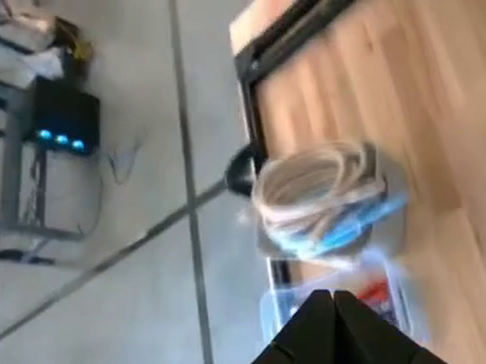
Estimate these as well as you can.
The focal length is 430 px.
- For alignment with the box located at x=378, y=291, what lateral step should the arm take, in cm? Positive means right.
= 9.3
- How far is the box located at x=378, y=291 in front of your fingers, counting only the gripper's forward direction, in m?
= 0.393
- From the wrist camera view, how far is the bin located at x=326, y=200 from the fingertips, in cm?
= 36.6
